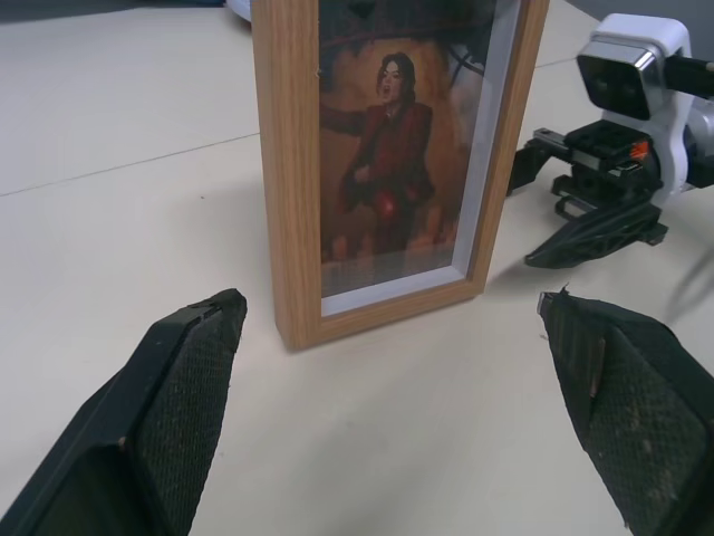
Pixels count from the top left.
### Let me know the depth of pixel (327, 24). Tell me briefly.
Seen from the camera, pixel (327, 24) lies at a depth of 0.149 m.

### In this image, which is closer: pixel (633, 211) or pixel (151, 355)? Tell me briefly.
Of pixel (633, 211) and pixel (151, 355), the shallower in depth is pixel (151, 355).

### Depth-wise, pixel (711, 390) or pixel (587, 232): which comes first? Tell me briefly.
Of pixel (711, 390) and pixel (587, 232), the shallower in depth is pixel (711, 390).

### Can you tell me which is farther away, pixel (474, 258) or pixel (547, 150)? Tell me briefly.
Checking pixel (474, 258) against pixel (547, 150), the farther from the camera turns out to be pixel (547, 150).

